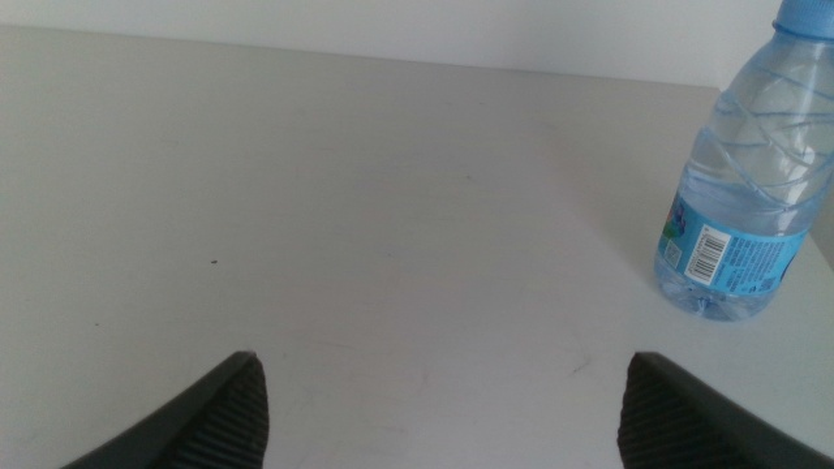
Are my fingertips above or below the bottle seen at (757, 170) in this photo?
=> Below
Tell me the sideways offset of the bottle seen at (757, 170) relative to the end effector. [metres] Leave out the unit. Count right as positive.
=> 0.152
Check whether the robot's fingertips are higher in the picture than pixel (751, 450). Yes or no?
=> Yes
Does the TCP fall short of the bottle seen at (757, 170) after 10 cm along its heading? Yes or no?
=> Yes
